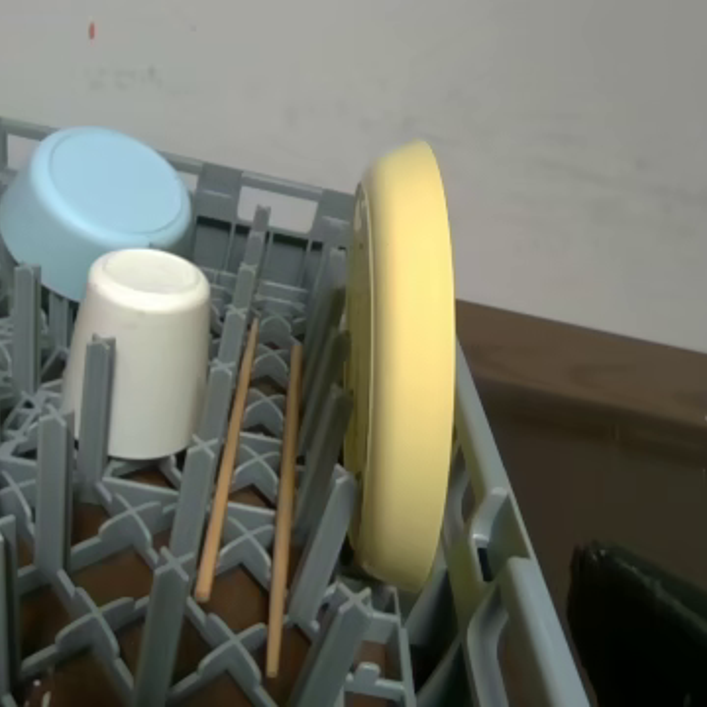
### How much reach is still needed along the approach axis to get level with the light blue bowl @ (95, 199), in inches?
11.5 inches

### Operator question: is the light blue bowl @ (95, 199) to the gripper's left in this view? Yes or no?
Yes

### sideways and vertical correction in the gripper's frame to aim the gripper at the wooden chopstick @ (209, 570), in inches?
Left: 0.9 inches, down: 4.9 inches

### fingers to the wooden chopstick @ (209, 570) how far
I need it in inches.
7.1 inches

